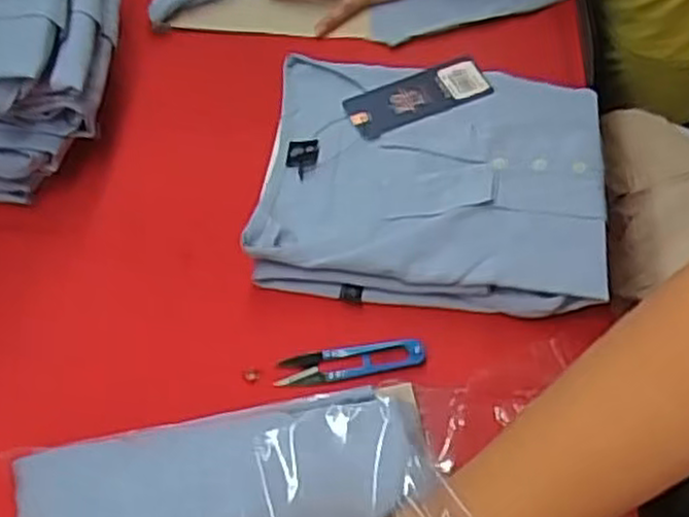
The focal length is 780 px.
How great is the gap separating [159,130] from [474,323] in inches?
12.00

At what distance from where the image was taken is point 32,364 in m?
0.567

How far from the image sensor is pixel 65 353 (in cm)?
57.6

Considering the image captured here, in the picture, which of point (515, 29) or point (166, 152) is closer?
point (166, 152)

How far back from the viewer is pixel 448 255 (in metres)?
0.560

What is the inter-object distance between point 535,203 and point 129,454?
1.106 ft

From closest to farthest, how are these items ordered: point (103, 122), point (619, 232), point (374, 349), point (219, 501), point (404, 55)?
point (219, 501) < point (374, 349) < point (103, 122) < point (404, 55) < point (619, 232)

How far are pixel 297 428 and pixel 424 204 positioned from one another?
199mm

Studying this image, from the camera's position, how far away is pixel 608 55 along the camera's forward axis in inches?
40.12

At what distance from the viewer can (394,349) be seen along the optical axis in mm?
548

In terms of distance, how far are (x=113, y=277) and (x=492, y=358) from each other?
0.293 meters

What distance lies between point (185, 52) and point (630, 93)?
2.036ft

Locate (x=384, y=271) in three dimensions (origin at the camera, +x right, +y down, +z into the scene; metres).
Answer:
(0.028, 0.009, 0.557)

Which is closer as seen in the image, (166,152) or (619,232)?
(166,152)

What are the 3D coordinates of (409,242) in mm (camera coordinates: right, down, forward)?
(47, -12, 567)

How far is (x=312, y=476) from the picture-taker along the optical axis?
0.465 metres

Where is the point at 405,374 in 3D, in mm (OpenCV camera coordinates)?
(41, 79, 534)

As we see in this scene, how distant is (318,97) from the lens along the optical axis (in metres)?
0.647

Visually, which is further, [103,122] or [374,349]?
[103,122]

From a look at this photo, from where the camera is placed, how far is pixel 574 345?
0.535m

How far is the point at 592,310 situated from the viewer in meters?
0.554

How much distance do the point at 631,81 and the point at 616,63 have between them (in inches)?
1.23

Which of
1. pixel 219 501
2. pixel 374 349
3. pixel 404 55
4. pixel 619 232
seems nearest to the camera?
pixel 219 501
